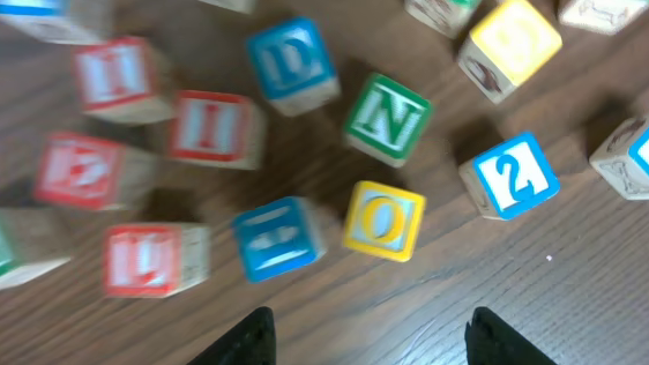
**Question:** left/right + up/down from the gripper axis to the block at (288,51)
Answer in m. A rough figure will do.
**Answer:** It's 0.03 m to the left and 0.06 m up.

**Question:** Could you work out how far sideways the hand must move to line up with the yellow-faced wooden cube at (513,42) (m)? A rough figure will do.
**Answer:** Approximately 0.06 m to the right.

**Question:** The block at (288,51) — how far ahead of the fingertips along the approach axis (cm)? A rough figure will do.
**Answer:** About 10 cm along the axis.

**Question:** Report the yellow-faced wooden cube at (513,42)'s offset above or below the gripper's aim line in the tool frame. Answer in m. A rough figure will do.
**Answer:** Move the gripper 0.06 m up.

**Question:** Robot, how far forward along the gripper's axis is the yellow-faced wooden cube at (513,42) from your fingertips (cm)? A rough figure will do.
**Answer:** Approximately 11 cm.

